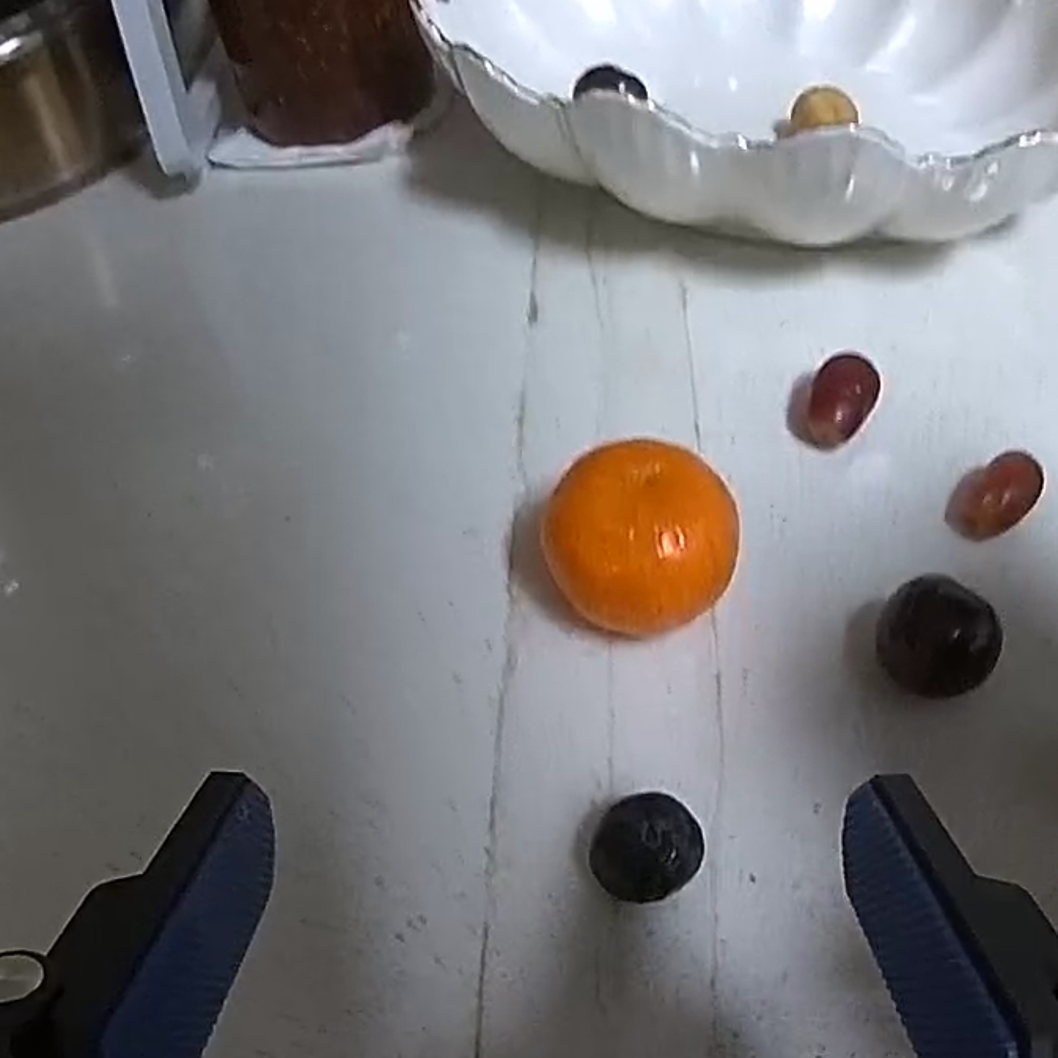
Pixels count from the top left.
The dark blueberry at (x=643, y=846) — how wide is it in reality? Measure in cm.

Just about 2.3 cm.

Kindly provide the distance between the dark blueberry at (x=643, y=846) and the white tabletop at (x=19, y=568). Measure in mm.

Best guess: 191 mm.

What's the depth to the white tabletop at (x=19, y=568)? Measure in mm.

Depth: 248 mm.

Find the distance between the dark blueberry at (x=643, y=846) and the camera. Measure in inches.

The dark blueberry at (x=643, y=846) sits about 7.1 in away.

